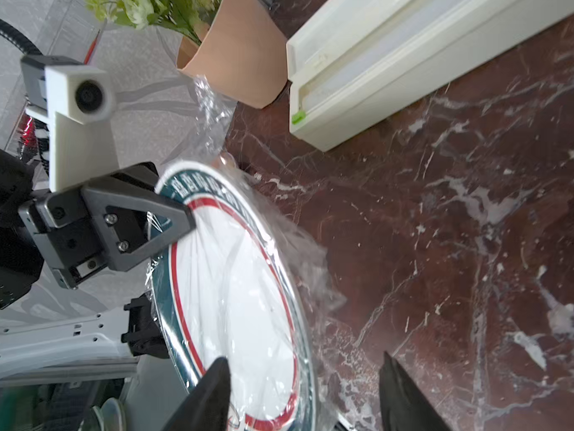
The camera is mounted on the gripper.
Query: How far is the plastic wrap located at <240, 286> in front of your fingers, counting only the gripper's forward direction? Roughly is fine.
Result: 0.08 m
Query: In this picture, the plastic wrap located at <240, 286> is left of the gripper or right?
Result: left
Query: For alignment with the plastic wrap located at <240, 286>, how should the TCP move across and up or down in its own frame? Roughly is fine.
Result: left 0.04 m / down 0.03 m
